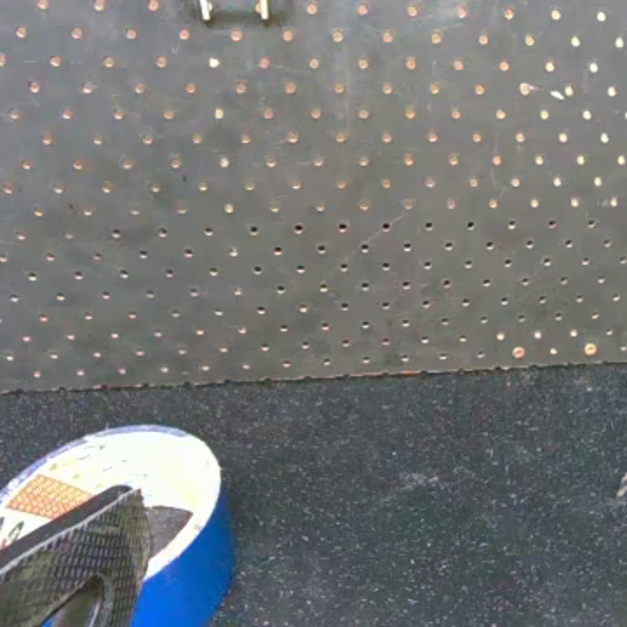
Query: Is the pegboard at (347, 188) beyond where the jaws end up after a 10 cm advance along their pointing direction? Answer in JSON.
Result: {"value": true}
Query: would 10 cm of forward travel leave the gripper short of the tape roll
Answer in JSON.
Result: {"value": true}
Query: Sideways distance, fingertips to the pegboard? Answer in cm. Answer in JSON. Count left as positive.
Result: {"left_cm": 3.6}
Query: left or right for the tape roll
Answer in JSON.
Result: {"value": "left"}
